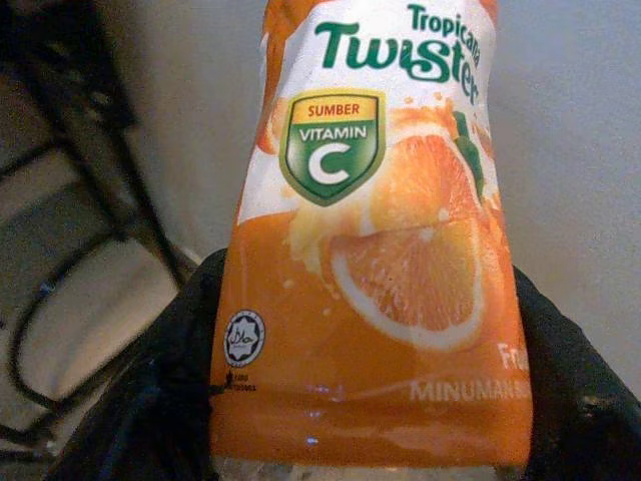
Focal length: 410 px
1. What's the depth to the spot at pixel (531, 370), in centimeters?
I'd estimate 6.6 centimeters.
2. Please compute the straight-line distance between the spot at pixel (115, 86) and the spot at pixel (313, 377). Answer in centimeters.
Close to 48.8 centimeters.
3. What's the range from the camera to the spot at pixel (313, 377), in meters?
0.059 meters or so.
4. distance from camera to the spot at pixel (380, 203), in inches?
Depth: 2.6 inches.
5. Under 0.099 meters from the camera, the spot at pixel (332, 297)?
Yes
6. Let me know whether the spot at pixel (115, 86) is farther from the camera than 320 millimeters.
Yes
